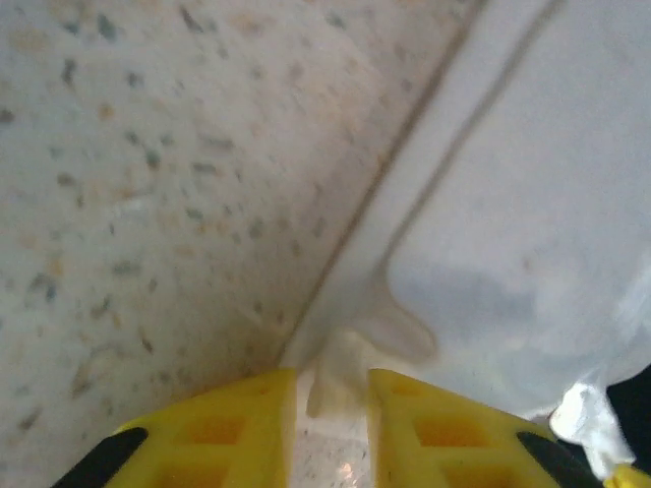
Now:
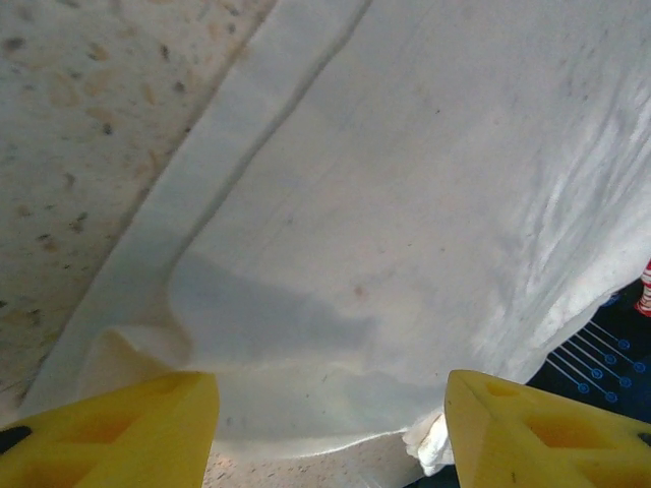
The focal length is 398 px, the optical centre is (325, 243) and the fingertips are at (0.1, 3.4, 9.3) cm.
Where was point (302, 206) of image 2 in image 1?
[491, 185]
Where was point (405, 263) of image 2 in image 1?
[568, 232]
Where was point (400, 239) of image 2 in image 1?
[568, 207]
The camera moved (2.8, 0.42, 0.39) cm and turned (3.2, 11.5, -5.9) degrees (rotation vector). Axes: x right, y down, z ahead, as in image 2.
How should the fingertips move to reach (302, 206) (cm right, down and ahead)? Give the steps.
Match in image 1: (491, 185)
Lens distortion: small
Without the rotation = (491, 185) rotated by (-3.2, -11.5, 5.9) degrees = (406, 223)
Disparity in x = 406 - 302 = 104 px
Pixels from centre = 406 - 325 = 81 px
Depth = (focal length * move right - pixels from centre * move ahead) / disparity = (398 * 2.8 - 81 * 0.39) / 104 = (1114.4 - 31.59) / 104 = 1082.81 / 104 = 10.4 cm
Right of the camera = (x - centre x) * depth / focal length = (302 - 325) * 10.4 / 398 = -0.6 cm
Down from the camera = (y - centre y) * depth / focal length = (206 - 243) * 10.4 / 398 = -1.0 cm
Offset = (right, down, depth) - fingertips = (-0.6, -1.0, 10.4) - (0.1, 3.4, 9.3) = (-0.7, -4.4, 1.1) cm
Between the fingers? no
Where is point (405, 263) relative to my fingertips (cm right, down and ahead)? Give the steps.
Match in image 1: (568, 232)
Lens distortion: small
Without the rotation = (568, 232) rotated by (-3.2, -11.5, 5.9) degrees = (468, 273)
Disparity in x = 468 - 405 = 63 px
Pixels from centre = 468 - 325 = 143 px
Depth = (focal length * move right - pixels from centre * move ahead) / disparity = (398 * 2.8 - 143 * 0.39) / 63 = (1114.4 - 55.77) / 63 = 1058.63 / 63 = 16.8 cm
Right of the camera = (x - centre x) * depth / focal length = (405 - 325) * 16.8 / 398 = 3.4 cm
Down from the camera = (y - centre y) * depth / focal length = (263 - 243) * 16.8 / 398 = 0.8 cm
Offset = (right, down, depth) - fingertips = (3.4, 0.8, 16.8) - (0.1, 3.4, 9.3) = (3.3, -2.6, 7.5) cm
Between the fingers? no
